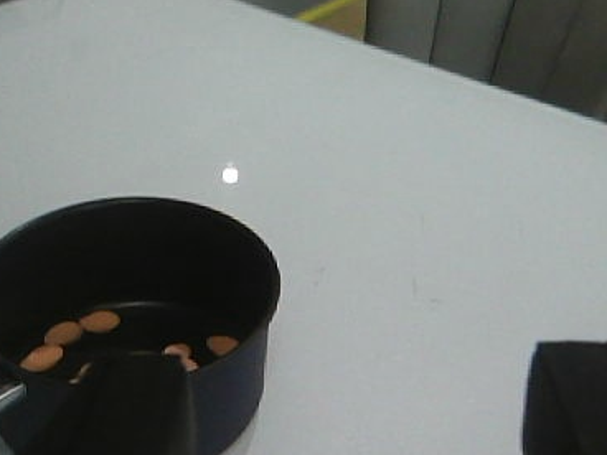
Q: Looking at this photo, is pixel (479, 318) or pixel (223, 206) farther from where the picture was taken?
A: Probably pixel (223, 206).
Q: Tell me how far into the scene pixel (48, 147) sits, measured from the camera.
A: 75.3 centimeters from the camera.
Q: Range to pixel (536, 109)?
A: I'd estimate 89.6 centimeters.
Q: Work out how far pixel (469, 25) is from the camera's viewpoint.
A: Roughly 141.0 centimeters from the viewpoint.
